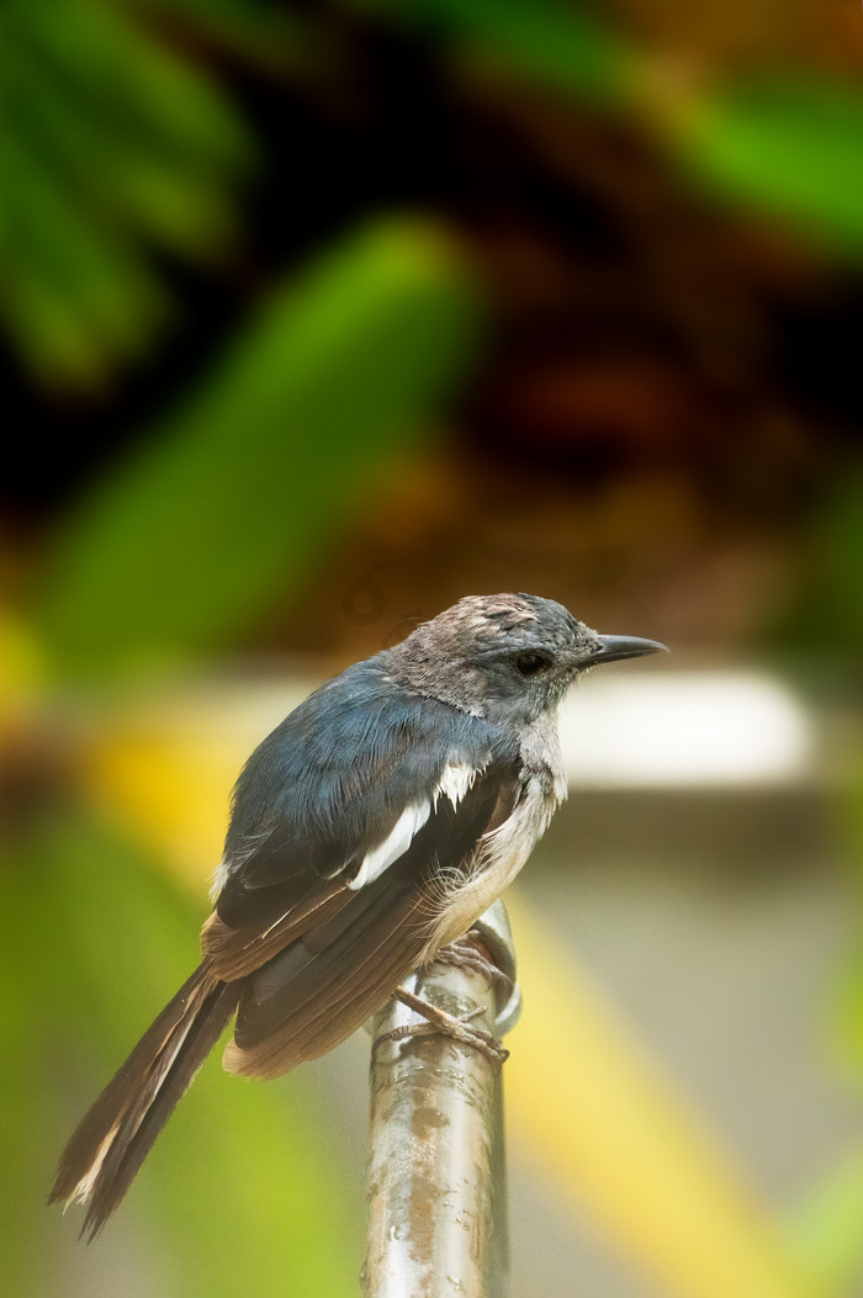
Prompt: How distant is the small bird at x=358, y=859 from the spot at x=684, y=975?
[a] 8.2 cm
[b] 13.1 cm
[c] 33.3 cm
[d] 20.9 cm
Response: [b]

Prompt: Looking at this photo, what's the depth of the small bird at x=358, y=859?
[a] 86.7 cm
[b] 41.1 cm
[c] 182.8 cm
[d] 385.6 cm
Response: [b]

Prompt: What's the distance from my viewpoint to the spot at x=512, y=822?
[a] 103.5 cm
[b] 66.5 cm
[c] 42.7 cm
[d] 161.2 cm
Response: [c]

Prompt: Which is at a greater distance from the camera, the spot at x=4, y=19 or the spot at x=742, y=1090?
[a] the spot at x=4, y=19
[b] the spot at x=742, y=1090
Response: [a]

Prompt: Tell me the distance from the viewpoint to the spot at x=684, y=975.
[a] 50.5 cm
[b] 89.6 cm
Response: [a]

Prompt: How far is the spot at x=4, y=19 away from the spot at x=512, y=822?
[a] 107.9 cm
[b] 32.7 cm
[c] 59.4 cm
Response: [b]

